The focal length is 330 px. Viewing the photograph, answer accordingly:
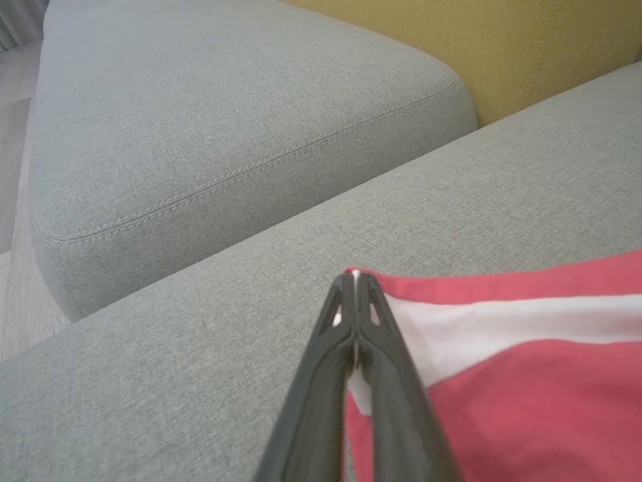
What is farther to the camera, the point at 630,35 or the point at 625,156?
the point at 630,35

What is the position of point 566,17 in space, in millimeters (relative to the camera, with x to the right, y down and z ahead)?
(295, -271, 364)

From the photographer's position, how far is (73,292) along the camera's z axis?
1.024 ft

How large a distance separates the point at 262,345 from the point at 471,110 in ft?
1.477

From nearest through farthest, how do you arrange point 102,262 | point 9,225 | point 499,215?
point 499,215 → point 102,262 → point 9,225

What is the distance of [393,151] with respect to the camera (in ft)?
1.280

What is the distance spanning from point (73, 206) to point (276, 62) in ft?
0.929

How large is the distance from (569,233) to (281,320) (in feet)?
0.510

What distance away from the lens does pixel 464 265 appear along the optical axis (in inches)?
6.19

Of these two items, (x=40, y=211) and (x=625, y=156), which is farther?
(x=40, y=211)

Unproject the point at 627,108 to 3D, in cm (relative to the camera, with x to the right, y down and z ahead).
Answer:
(25.6, -11.2, 24.5)

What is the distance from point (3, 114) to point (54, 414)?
6.560ft

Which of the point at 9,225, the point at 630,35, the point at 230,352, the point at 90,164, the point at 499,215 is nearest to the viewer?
the point at 230,352

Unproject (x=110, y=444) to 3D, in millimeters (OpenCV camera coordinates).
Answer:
(-83, 81, 130)

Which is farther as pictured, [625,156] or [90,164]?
[90,164]

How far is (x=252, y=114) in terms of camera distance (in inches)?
14.32

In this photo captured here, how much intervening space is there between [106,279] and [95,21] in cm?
76.3

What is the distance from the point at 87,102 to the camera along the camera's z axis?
17.13 inches

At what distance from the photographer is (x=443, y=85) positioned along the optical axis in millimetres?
418

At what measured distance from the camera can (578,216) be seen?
16.6 centimetres

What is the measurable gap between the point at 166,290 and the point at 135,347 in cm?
3.7

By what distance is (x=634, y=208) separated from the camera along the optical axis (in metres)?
0.162

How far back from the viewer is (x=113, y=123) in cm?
37.8
